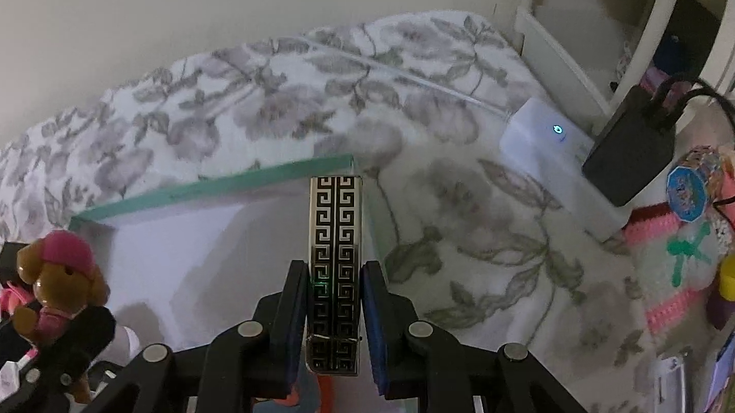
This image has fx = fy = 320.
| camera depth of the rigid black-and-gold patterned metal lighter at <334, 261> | 12 centimeters |
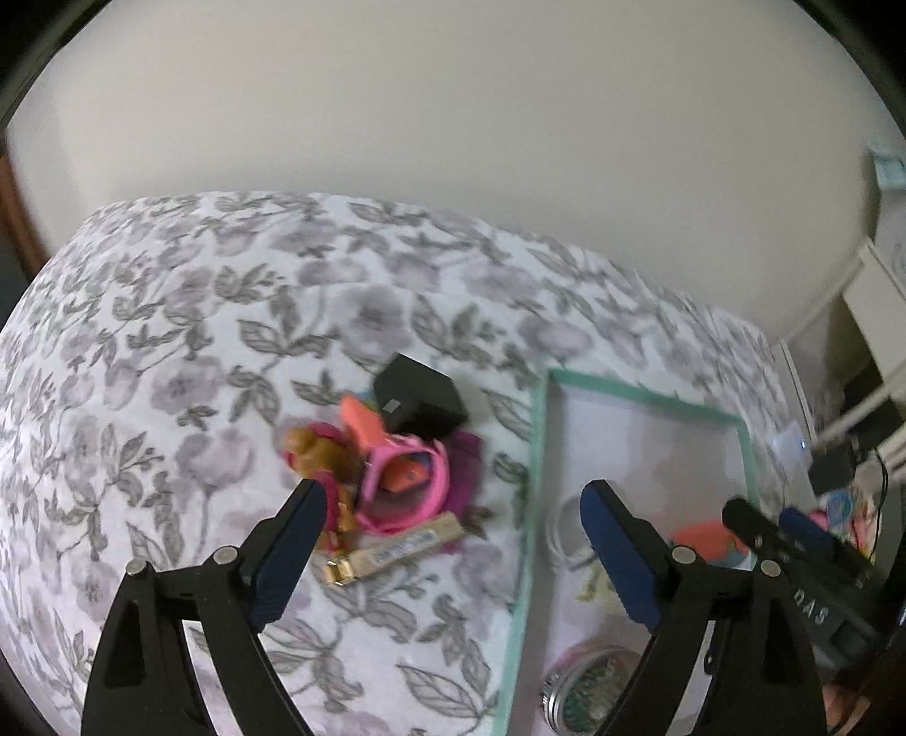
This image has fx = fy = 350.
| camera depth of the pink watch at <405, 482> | 20 centimeters |
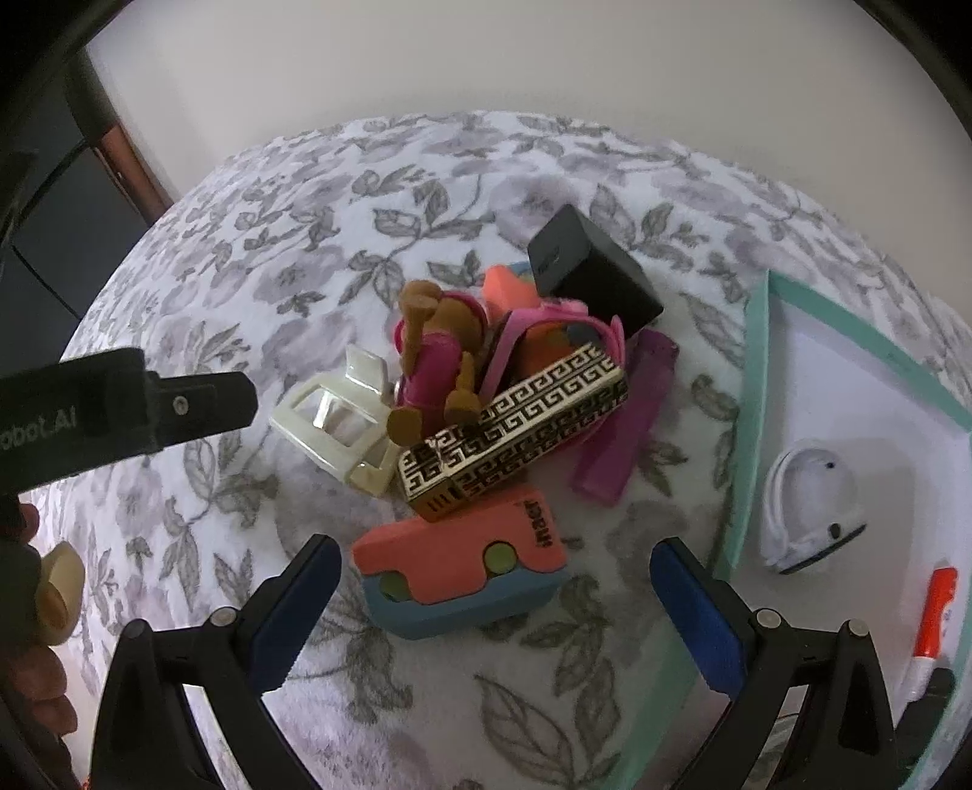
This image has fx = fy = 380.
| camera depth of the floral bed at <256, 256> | 24 centimeters |
